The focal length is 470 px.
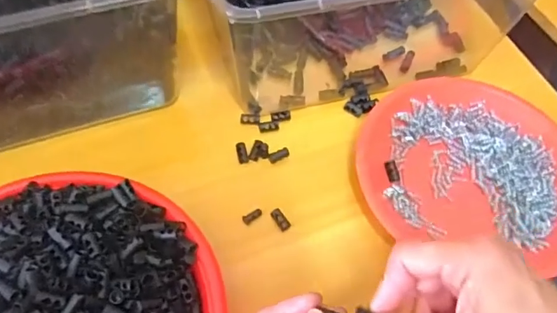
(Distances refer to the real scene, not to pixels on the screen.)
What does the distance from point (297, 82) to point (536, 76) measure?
0.808ft

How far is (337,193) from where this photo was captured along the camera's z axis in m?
0.40

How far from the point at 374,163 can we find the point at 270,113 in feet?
0.35

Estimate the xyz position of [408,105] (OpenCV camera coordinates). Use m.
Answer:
(0.121, -0.047, 0.434)

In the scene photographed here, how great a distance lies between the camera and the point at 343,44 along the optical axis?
0.48 meters

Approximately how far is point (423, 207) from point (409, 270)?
0.15 metres

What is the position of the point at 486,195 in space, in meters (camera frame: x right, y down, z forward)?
(0.180, 0.034, 0.402)

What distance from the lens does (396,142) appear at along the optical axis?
1.393 ft

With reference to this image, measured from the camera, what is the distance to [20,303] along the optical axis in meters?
0.29

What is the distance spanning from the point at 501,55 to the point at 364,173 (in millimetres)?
214

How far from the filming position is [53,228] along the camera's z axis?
0.32 meters

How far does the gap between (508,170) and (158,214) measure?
301 mm

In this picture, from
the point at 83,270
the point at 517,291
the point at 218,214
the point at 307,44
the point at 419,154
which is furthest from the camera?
the point at 307,44

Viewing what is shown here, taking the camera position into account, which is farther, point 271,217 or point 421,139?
point 421,139

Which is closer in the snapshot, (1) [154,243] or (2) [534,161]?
(1) [154,243]

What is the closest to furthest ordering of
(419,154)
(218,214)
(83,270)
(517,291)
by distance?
(517,291)
(83,270)
(218,214)
(419,154)

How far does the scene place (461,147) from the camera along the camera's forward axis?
1.397 ft

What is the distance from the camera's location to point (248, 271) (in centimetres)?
36.4

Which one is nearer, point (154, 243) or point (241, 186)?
point (154, 243)

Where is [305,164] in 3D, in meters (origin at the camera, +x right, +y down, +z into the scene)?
(0.024, 0.007, 0.414)

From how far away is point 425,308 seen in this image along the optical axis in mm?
273

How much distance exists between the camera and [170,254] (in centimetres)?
34.5

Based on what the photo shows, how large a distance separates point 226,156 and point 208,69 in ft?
0.33
